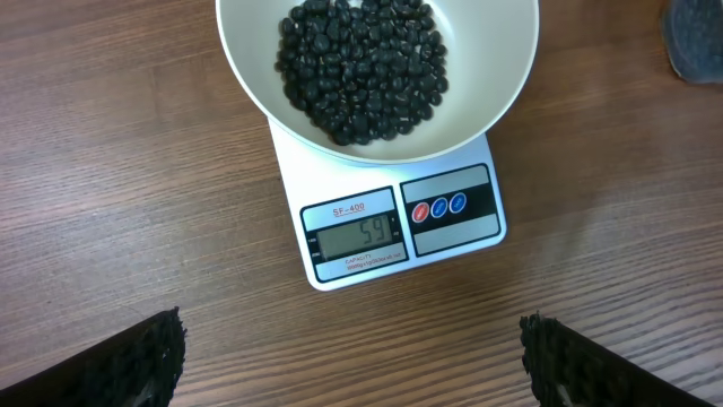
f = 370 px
The left-right offset of the white bowl near (488,28) with respect to the end effector is 7.8 cm to the right.
Depth-wise, along the approach, the white bowl near (488,28) lies in front of the fingers by 18.0 cm.
The scale near (388,218) lies to the gripper's right.
